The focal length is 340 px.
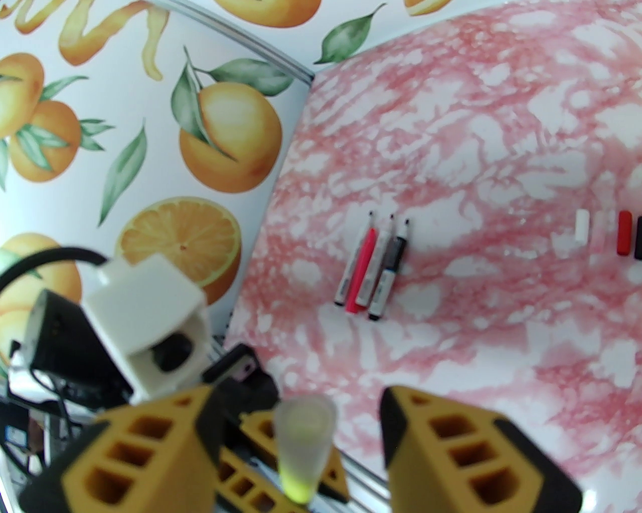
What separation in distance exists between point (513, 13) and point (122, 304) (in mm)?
583

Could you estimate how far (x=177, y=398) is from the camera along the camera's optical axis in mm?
78

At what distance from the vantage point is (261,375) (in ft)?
0.639

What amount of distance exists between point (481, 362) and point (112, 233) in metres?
0.699

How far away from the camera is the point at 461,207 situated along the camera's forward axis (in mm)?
352

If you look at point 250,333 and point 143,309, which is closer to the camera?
point 143,309

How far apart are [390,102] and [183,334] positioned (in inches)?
20.28

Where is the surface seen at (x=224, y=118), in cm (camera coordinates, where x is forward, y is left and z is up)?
(75.0, 18.4, 29.5)

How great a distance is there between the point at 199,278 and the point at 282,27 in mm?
630

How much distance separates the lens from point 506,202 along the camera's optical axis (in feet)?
0.998

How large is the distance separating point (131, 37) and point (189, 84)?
20.3 centimetres

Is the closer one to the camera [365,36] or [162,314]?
[162,314]

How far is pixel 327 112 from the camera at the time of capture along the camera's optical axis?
2.192ft

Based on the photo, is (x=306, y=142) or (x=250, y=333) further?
(x=306, y=142)

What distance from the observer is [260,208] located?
827 mm

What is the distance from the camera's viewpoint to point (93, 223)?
611mm

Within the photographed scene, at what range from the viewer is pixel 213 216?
76.4cm

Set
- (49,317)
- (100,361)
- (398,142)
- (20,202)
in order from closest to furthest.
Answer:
(49,317)
(100,361)
(398,142)
(20,202)

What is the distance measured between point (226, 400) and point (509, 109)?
41.4cm

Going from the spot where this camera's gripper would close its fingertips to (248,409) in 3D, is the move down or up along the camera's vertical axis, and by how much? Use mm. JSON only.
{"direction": "down", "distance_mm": 34}

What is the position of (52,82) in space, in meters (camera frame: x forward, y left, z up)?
(0.503, 0.550, 0.351)

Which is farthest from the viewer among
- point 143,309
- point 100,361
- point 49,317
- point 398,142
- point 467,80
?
point 398,142

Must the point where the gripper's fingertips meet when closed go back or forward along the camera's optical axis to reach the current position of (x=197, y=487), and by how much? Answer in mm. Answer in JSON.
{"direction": "back", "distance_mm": 28}

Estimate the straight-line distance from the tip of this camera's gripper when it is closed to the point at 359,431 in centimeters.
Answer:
33.2

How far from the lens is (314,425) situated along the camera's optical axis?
6.6cm

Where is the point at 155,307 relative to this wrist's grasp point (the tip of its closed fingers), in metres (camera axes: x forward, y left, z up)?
(0.014, 0.052, 0.026)

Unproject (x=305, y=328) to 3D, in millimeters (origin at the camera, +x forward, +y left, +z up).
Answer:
(505, -7, -133)
